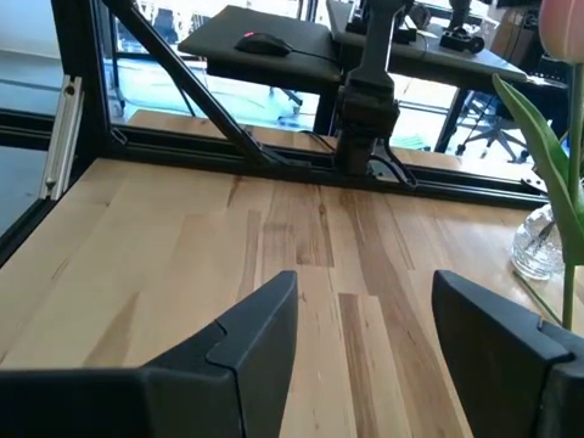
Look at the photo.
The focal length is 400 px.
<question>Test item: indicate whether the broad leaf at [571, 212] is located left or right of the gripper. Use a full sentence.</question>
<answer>The broad leaf at [571, 212] is positioned to the gripper's right.</answer>
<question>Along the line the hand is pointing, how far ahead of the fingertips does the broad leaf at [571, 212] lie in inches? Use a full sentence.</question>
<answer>Moving straight along its axis, the tool tip reaches the level of the broad leaf at [571, 212] after 3.0 inches.</answer>
